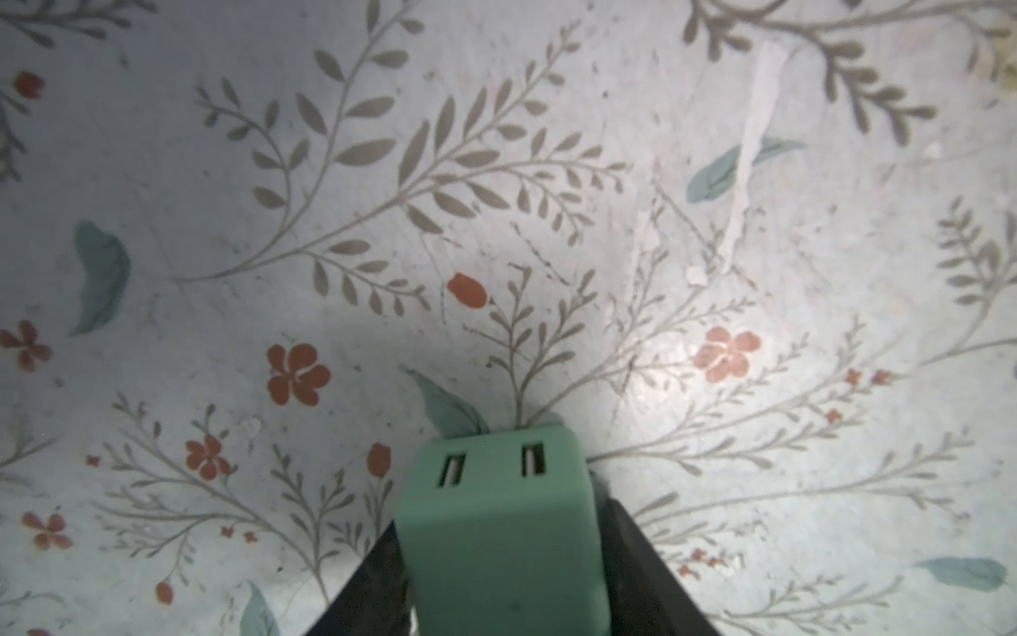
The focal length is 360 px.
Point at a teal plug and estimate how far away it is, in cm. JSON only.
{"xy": [496, 511], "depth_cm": 6.8}
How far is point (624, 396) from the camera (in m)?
0.09
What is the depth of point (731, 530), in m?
0.10
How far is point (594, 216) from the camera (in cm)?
7.8
